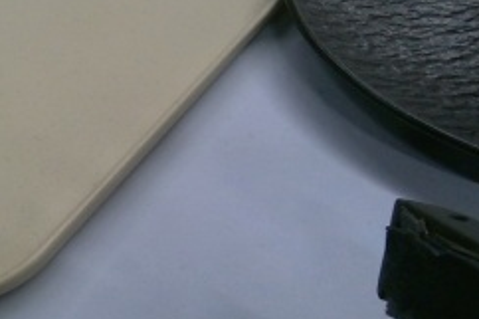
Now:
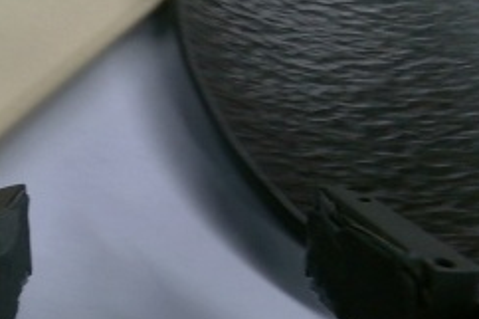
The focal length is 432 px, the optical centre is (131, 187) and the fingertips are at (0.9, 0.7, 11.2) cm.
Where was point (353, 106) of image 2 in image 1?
out of view
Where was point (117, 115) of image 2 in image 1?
[259, 100]
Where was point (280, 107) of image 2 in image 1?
[412, 61]
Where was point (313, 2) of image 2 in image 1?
out of view
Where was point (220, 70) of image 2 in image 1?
[343, 41]
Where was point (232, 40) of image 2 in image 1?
[349, 18]
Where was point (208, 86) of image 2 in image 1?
[334, 53]
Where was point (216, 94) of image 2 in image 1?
[343, 57]
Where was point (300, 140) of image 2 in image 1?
[442, 83]
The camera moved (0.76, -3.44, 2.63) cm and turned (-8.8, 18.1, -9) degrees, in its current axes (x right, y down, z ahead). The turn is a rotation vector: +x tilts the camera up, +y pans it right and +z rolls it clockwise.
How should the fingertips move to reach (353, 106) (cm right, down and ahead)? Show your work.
Match in image 1: out of view, so can't triangulate
Depth ≈ 18.2 cm
Right of the camera = (x - centre x) * depth / focal length = (353 - 131) * 18.2 / 432 = 9.4 cm
Down from the camera = (y - centre y) * depth / focal length = (106 - 187) * 18.2 / 432 = -3.4 cm
From the fingertips = (right, down, depth) - fingertips = (9.4, -3.4, 18.2) - (0.9, 0.7, 11.2) = (8.5, -4.1, 7.0) cm
Between the fingers? no
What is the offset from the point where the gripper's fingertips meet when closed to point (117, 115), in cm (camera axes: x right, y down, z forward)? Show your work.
Match in image 1: (259, 100)
Lens distortion: small
With the camera's turn undone = (259, 100) rotated by (8.8, -18.1, 9) degrees = (139, 45)
Disparity in y = 45 - 115 = -70 px
Pixels from centre = 45 - 187 = -142 px
Depth = (focal length * move down - pixels from centre * move ahead) / disparity = (432 * (-3.44) - (-142) * 2.63) / (-70) = (-1486.08 - (-373.46)) / (-70) = -1112.62 / (-70) = 15.9 cm
Right of the camera = (x - centre x) * depth / focal length = (117 - 131) * 15.9 / 432 = -0.5 cm
Down from the camera = (y - centre y) * depth / focal length = (115 - 187) * 15.9 / 432 = -2.6 cm
From the fingertips = (right, down, depth) - fingertips = (-0.5, -2.6, 15.9) - (0.9, 0.7, 11.2) = (-1.4, -3.3, 4.7) cm
Between the fingers? no
